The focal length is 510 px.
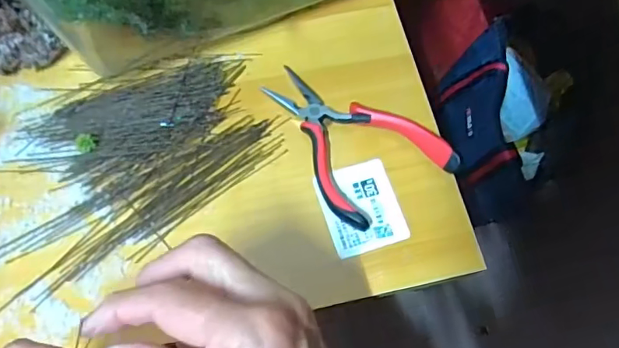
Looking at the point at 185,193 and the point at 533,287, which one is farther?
the point at 533,287

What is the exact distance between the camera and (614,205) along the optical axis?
0.722 meters

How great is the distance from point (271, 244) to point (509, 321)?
23.41 inches

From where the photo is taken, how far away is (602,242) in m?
0.734

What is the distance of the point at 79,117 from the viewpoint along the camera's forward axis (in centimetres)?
36.1

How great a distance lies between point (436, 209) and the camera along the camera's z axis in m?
0.340

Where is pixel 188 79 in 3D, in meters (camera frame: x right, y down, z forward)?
(-0.086, -0.067, 0.371)

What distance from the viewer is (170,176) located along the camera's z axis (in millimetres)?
346

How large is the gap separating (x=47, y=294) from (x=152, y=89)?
0.492 ft

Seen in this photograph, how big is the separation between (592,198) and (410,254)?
54.3 cm

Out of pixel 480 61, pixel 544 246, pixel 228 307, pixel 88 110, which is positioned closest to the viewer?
pixel 228 307

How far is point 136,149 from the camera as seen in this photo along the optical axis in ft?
1.158

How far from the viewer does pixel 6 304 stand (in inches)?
12.36

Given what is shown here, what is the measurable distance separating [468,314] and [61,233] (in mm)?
655

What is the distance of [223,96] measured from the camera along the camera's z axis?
1.213 feet

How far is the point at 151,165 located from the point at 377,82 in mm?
171

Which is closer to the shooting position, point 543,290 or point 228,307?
point 228,307

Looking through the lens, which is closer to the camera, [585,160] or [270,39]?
[270,39]

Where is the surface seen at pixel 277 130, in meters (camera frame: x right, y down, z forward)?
(-0.022, -0.031, 0.362)

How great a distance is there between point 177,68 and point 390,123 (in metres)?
0.157

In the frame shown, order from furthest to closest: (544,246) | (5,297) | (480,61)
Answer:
(544,246) > (480,61) > (5,297)

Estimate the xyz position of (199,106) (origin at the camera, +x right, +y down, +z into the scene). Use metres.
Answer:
(-0.077, -0.047, 0.364)

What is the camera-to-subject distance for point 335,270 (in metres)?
0.324
